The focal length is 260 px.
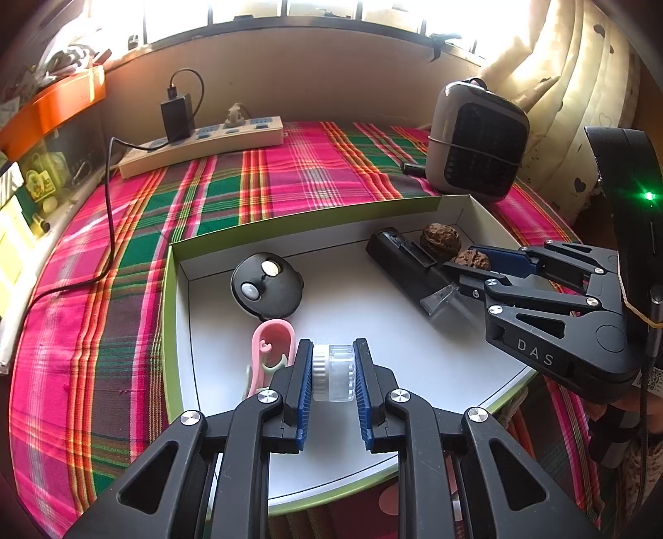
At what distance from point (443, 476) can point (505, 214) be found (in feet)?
1.032

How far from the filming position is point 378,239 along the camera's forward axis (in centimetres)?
16.8

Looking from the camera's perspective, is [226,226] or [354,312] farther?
[226,226]

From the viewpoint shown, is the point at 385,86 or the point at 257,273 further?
the point at 385,86

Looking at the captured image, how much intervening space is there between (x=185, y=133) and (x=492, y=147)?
38.8 cm

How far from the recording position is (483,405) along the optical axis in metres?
0.117

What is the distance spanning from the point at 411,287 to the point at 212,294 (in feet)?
0.418

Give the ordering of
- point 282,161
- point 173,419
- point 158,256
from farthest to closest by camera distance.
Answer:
point 282,161
point 158,256
point 173,419

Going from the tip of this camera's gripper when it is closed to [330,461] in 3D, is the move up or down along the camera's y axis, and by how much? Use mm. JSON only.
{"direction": "down", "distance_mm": 49}

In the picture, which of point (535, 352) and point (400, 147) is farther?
point (400, 147)

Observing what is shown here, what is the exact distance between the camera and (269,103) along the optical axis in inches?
15.26

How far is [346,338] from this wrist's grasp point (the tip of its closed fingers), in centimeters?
1.4

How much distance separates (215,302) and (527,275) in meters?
0.210

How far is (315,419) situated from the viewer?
0.368 feet

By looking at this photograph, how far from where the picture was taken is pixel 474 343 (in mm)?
144

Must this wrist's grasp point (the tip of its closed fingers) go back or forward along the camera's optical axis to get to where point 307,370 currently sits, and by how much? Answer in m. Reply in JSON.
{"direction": "back", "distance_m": 0.037}

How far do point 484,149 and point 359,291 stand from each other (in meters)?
0.207

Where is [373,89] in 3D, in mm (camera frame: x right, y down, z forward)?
(83, -381, 397)

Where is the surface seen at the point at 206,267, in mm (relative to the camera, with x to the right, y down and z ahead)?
(-82, -10, 154)

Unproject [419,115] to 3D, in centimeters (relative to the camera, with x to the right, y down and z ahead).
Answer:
(19.1, -35.9, 44.4)

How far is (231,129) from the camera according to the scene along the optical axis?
29.3 cm

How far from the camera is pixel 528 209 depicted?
28.3 centimetres

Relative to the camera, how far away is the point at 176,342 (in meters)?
0.108

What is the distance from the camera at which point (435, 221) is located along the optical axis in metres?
0.205

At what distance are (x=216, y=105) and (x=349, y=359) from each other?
503 millimetres

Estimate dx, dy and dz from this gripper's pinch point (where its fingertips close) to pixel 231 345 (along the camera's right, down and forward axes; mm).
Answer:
(-56, 0, 2)

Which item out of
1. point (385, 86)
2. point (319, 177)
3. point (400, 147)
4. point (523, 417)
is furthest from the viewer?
point (385, 86)
